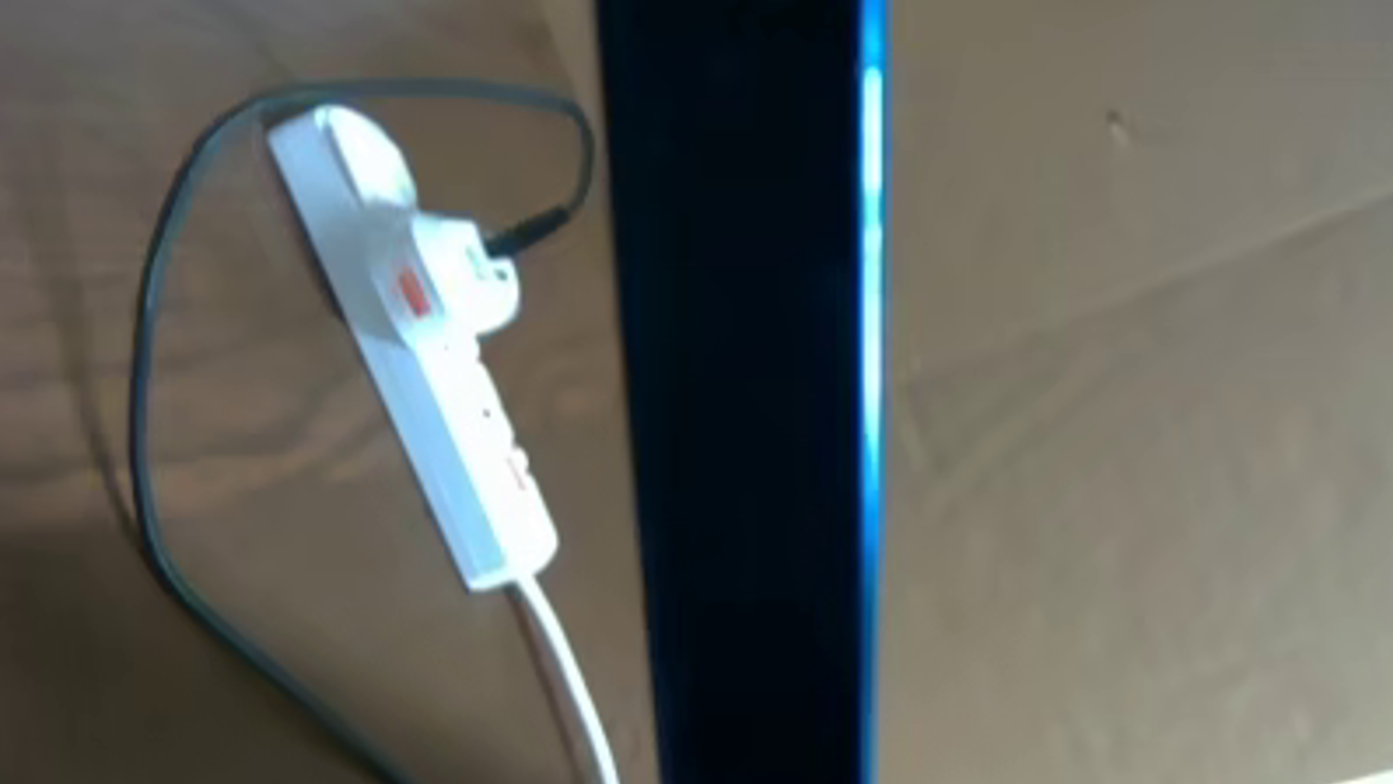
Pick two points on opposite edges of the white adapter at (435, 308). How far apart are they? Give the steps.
True size ≈ 20.5 cm
Opposite edges: (344, 110), (550, 558)
Size in pixels = √((550 - 344)² + (558 - 110)²) = 493 px
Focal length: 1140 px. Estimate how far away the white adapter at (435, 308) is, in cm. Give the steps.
Depth = focal length · true size / size in pixels = 1140 · 20.5 / 493 = 47.4 cm
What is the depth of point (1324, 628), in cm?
86.9
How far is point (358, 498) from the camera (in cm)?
44.0
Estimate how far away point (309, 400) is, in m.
0.431
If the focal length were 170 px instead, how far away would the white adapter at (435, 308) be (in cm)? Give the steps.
Depth = focal length · true size / size in pixels = 170 · 20.5 / 493 = 7.1 cm
